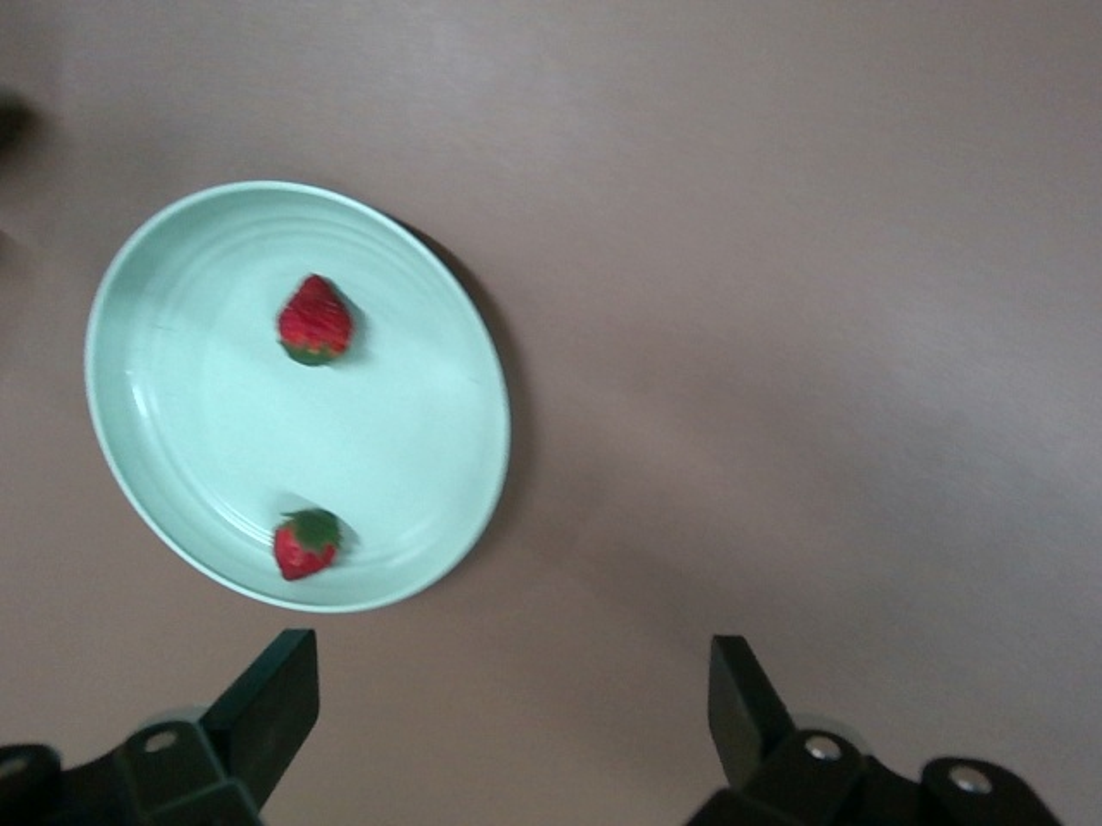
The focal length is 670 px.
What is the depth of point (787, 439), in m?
0.296
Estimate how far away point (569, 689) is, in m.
0.348
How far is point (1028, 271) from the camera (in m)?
0.264
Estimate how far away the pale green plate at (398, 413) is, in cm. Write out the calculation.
Real size ≈ 19.9 cm
Edge pixels: (135, 233), (460, 558)
Apparent size = √((460 - 135)² + (558 - 233)²) = 460 px
Depth = focal length × real size / apparent size = 670 × 19.9 / 460 = 29.0 cm
